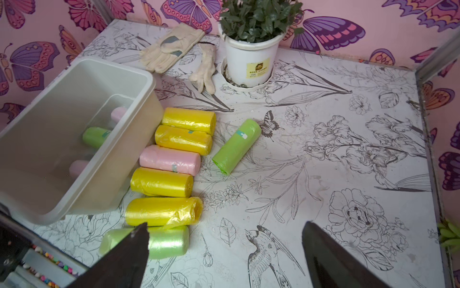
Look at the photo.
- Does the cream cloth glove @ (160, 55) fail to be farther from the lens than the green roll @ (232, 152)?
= no
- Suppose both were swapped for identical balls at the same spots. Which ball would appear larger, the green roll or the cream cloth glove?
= the green roll
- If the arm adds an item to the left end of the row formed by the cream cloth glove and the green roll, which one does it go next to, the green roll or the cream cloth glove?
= the cream cloth glove
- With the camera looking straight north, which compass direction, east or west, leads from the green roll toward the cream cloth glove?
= west
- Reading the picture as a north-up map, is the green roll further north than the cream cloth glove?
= no
